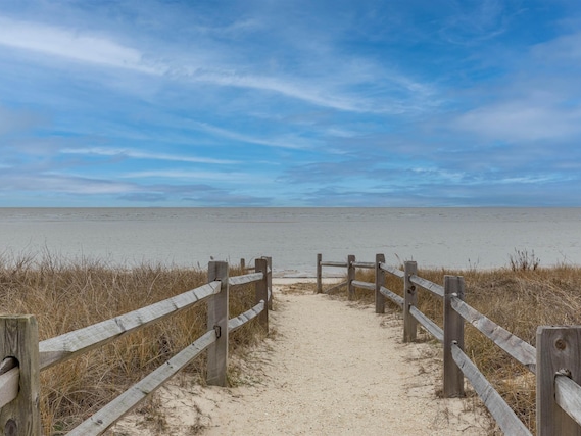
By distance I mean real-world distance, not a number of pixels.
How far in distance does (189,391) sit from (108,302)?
2.09 meters

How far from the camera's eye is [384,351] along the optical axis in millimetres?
7449

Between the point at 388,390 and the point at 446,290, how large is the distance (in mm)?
1436

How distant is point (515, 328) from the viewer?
19.6 ft

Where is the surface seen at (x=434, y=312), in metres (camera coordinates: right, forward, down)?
(2.47, 8.48, 1.63)

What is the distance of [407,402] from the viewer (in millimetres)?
5280

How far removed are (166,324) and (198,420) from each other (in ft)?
4.98

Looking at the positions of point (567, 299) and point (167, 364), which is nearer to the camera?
point (167, 364)

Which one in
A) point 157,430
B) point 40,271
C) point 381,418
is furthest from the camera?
point 40,271

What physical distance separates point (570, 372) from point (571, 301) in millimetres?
3732

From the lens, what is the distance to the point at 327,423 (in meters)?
4.81

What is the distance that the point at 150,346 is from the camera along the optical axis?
5.30m

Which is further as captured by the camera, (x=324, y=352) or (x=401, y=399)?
(x=324, y=352)

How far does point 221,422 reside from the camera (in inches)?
183

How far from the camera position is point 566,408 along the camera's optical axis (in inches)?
93.0

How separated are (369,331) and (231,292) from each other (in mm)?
2590

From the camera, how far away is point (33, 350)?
223cm

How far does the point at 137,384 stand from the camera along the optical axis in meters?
3.76

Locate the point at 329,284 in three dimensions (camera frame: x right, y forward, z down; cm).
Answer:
(126, 1610, 216)

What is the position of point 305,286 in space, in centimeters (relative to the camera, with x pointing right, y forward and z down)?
(51, 1638, 226)

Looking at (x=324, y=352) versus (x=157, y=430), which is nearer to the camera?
(x=157, y=430)

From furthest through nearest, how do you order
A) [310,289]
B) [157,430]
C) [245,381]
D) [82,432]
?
[310,289] > [245,381] > [157,430] > [82,432]

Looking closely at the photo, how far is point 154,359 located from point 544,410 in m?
3.88
